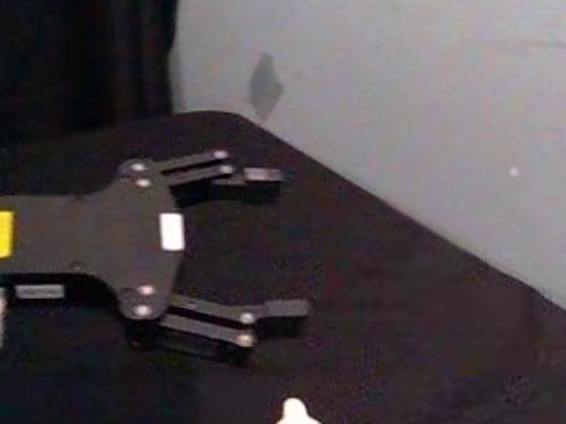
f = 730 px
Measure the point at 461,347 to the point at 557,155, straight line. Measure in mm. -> About 140 millimeters
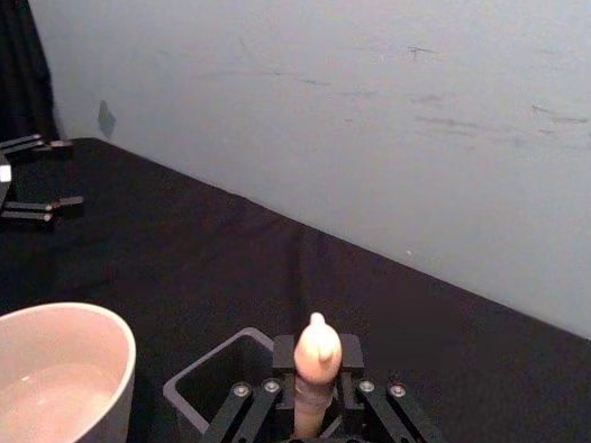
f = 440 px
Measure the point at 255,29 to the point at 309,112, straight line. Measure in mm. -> About 115 millimeters
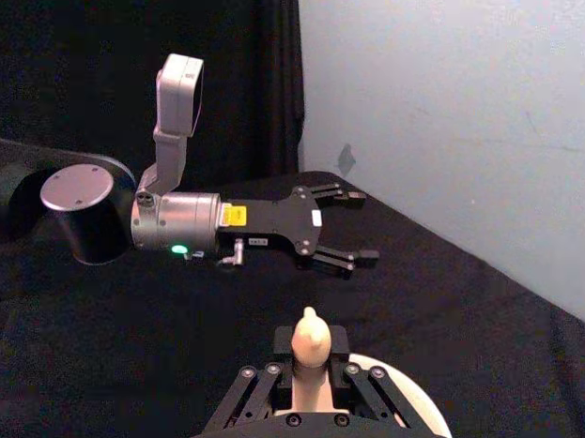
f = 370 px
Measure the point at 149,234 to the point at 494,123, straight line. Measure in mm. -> About 434 millimeters
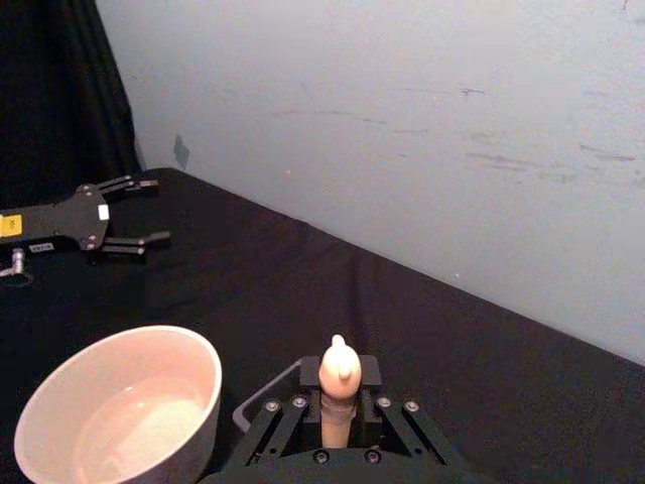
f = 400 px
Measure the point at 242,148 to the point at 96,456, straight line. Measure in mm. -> About 497 millimeters
